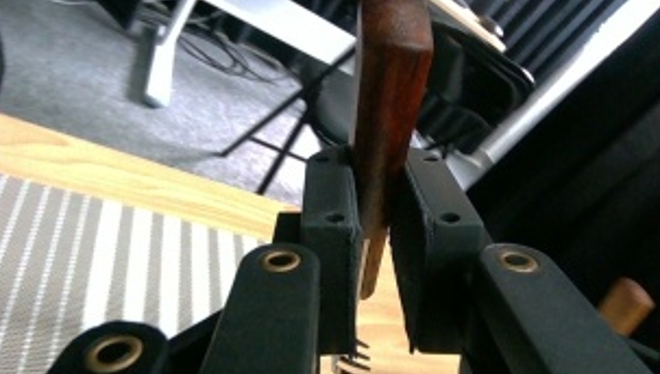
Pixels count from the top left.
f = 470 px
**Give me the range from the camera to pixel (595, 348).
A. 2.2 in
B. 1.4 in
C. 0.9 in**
A.

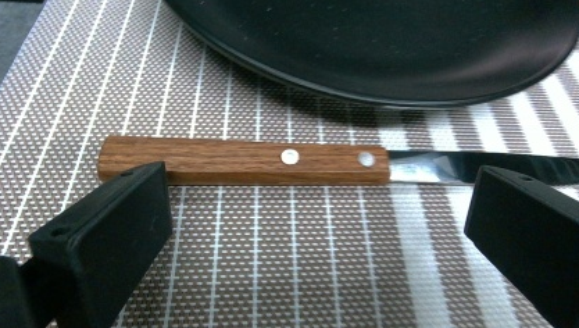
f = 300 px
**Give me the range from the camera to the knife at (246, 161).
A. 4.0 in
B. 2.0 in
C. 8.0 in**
A.

